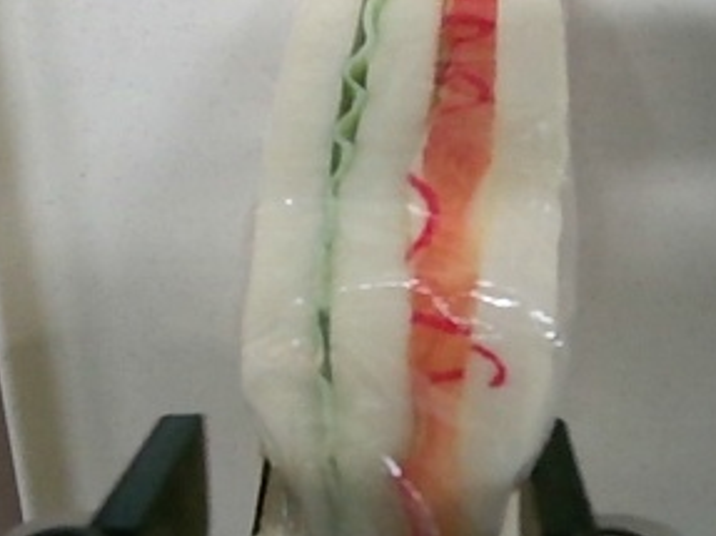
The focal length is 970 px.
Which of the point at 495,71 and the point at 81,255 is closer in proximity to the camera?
the point at 495,71

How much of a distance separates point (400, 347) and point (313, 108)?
0.04 meters

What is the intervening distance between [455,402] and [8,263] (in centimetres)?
12.7

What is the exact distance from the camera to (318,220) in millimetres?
143

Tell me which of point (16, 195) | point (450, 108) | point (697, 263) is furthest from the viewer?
point (16, 195)

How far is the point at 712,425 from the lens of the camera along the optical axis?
0.21 metres

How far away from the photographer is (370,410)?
13.5 cm

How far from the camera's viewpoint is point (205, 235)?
0.22 metres

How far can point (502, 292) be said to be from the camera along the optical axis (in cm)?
13.4

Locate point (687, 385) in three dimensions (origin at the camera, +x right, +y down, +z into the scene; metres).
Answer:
(0.071, 0.025, 0.208)

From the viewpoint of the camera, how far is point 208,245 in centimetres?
21.8

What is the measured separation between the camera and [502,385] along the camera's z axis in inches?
5.22

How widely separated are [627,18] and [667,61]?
0.01 meters

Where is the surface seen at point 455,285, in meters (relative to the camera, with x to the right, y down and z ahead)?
(0.014, 0.002, 0.135)

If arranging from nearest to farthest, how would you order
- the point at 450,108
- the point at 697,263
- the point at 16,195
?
the point at 450,108, the point at 697,263, the point at 16,195

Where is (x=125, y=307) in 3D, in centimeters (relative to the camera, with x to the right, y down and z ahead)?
(-5.2, 0.8, 22.7)

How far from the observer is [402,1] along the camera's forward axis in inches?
6.56

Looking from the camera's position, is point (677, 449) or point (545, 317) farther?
point (677, 449)

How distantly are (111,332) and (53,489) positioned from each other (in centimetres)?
4.3

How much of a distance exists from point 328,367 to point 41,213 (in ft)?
0.36

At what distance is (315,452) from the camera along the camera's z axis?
13.7cm

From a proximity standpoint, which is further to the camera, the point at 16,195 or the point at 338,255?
the point at 16,195
